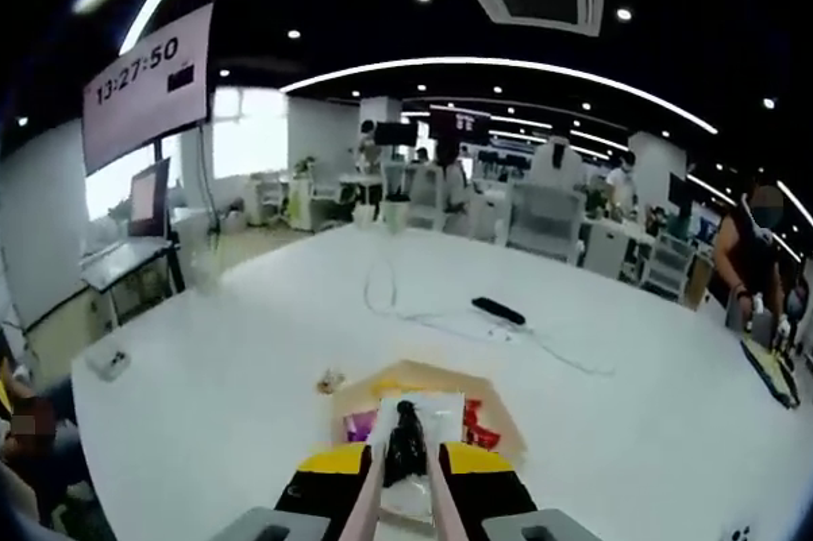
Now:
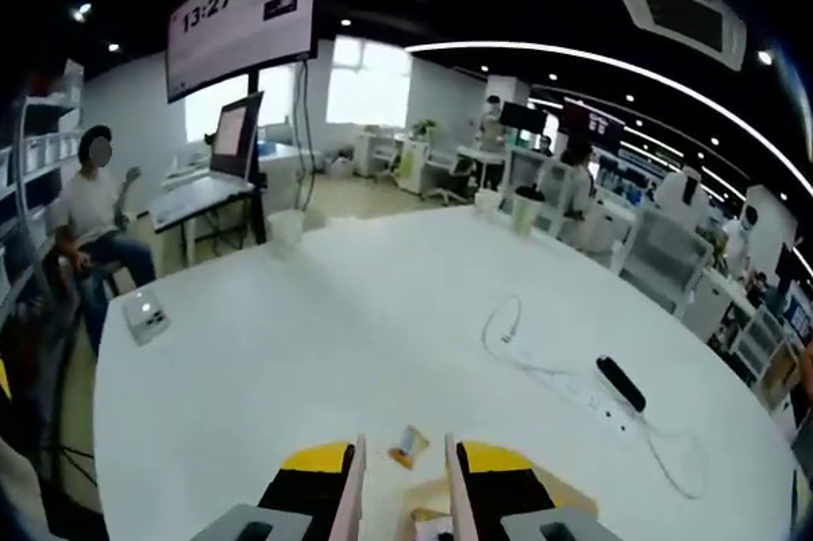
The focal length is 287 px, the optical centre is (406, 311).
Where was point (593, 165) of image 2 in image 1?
[466, 160]
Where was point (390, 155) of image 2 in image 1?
[278, 199]
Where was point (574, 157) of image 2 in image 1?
[449, 158]
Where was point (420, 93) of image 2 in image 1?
[298, 132]
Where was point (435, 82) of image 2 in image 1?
[311, 118]
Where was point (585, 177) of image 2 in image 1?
[457, 172]
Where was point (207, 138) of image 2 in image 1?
[111, 212]
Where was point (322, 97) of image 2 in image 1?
[209, 154]
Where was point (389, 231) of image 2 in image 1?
[287, 257]
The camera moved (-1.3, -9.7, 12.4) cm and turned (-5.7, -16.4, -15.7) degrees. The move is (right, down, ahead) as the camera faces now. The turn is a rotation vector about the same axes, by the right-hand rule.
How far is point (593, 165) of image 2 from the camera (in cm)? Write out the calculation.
Match in image 1: (466, 160)
Lens distortion: too large to triangulate
Estimated depth: about 196.2 cm
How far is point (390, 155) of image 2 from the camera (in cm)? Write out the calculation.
Match in image 1: (278, 199)
Lens distortion: too large to triangulate
Estimated depth: about 390.7 cm
